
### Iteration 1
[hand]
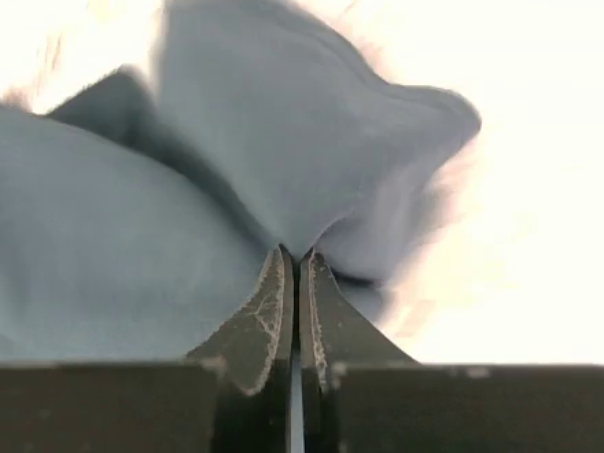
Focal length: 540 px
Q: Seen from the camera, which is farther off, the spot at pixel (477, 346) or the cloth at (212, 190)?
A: the spot at pixel (477, 346)

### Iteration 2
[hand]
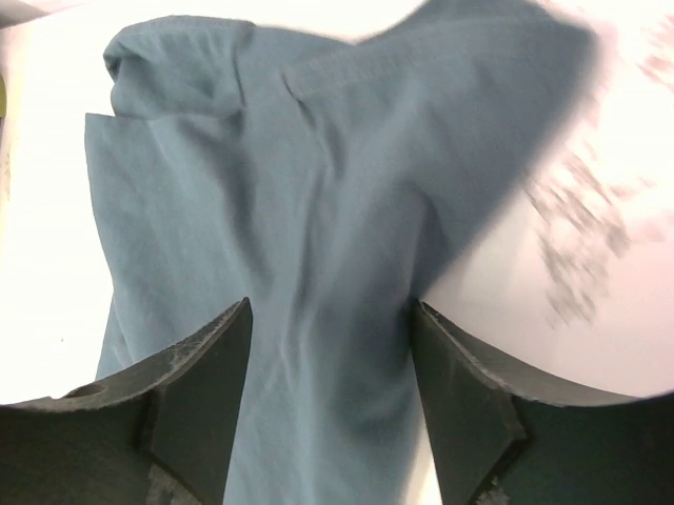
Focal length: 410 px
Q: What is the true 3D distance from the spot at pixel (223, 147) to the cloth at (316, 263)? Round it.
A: 0.08 m
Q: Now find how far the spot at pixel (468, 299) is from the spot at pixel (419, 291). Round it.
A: 0.02 m

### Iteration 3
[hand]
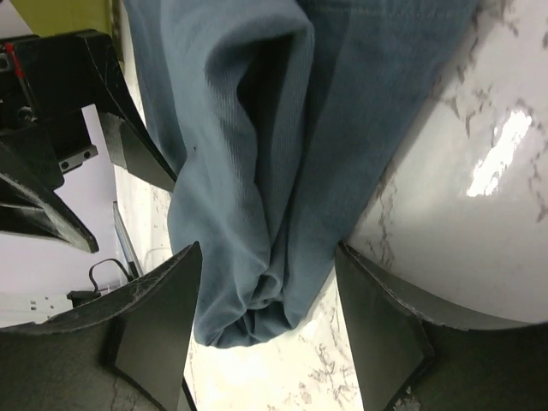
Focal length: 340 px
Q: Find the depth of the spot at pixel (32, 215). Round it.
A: 0.21 m
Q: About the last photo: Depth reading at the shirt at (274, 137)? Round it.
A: 0.13 m
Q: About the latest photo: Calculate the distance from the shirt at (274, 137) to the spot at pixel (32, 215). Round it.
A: 0.17 m
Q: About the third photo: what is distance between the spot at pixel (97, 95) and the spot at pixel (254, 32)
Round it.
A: 0.19 m
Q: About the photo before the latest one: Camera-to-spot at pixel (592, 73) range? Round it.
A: 0.13 m
